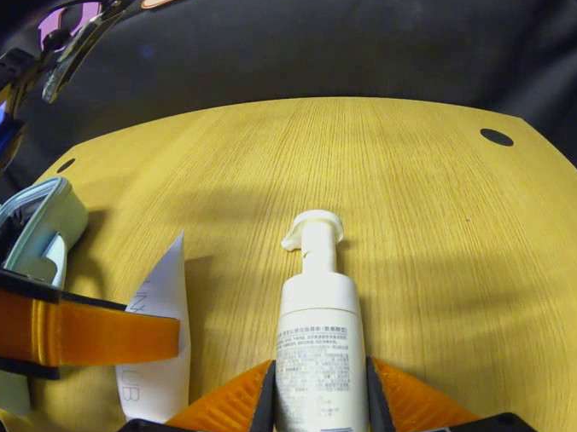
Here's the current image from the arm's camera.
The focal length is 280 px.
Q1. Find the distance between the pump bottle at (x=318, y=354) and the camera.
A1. approx. 104 mm

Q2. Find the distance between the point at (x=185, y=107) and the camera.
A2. approx. 555 mm

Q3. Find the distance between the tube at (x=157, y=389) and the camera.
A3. approx. 111 mm

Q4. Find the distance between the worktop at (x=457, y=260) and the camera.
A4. approx. 174 mm

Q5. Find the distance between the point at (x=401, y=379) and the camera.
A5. approx. 94 mm

